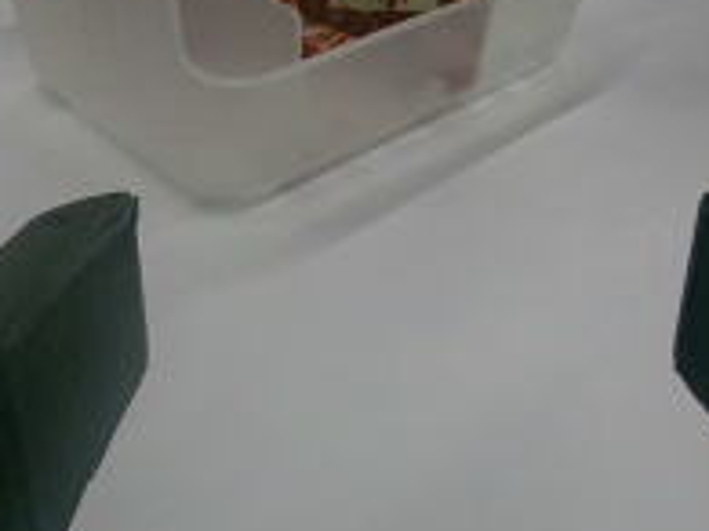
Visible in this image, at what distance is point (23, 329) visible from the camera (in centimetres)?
7.1

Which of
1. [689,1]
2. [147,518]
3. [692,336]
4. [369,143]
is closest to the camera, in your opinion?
[692,336]

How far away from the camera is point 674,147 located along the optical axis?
0.333 meters

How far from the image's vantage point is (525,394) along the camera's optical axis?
217 mm

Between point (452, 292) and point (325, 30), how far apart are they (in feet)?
0.422

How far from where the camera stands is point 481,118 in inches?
13.17

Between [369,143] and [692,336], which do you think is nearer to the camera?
[692,336]

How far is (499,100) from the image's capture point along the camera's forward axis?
13.76 inches

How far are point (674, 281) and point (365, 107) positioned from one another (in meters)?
0.121

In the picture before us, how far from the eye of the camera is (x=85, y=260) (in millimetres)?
83

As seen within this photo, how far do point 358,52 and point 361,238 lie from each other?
6.1 centimetres

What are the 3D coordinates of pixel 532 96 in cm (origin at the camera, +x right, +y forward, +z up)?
(8.0, 35.5, 7.6)

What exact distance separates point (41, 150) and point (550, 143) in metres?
0.199

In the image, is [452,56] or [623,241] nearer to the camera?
[623,241]

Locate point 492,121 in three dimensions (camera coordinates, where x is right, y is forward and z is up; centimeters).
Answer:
(5.9, 33.4, 6.1)

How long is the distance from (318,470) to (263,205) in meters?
0.111

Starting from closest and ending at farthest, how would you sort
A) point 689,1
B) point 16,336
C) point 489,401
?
1. point 16,336
2. point 489,401
3. point 689,1

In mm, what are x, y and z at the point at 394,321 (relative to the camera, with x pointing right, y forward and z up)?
(12, 235, -17)

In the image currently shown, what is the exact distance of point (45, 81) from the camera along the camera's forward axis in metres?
0.322

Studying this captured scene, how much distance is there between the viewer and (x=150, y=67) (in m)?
0.250

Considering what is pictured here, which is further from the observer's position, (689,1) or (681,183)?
(689,1)

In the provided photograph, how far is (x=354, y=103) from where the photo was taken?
27.3 centimetres

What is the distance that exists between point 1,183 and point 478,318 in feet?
0.554
